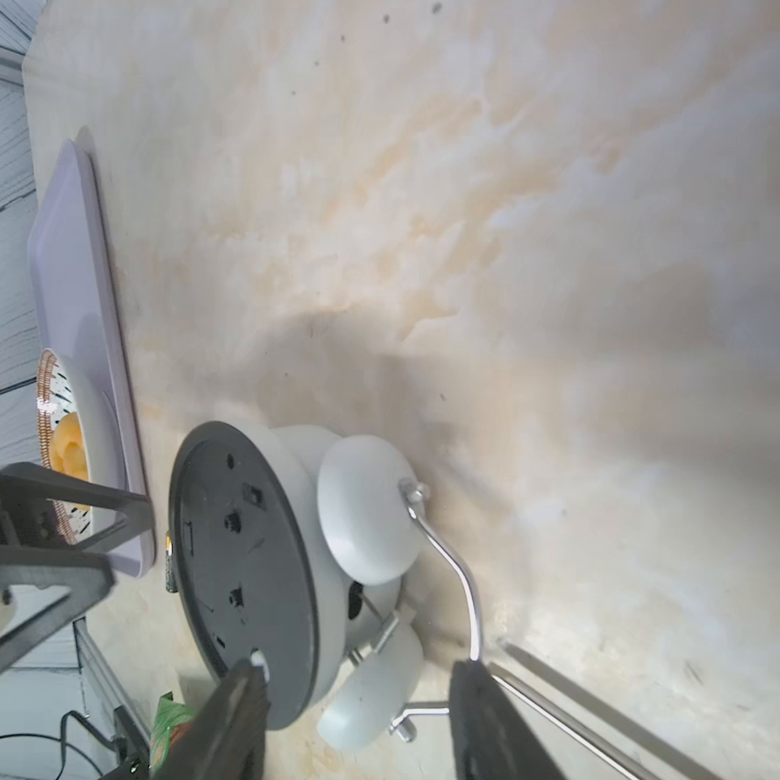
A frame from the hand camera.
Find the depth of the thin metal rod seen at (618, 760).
The distance between the lens and the thin metal rod seen at (618, 760) is 0.133 metres.
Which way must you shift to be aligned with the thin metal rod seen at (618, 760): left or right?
The lateral correction needed for the thin metal rod seen at (618, 760) is to the right.
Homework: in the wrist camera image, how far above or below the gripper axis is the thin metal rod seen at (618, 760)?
Looking through the wrist camera, the vertical separation between the gripper's forward line and the thin metal rod seen at (618, 760) is 0.060 metres down.
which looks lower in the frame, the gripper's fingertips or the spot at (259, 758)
The spot at (259, 758) is lower in the frame.
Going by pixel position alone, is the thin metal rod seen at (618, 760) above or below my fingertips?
In the photo, the thin metal rod seen at (618, 760) is below the fingertips.
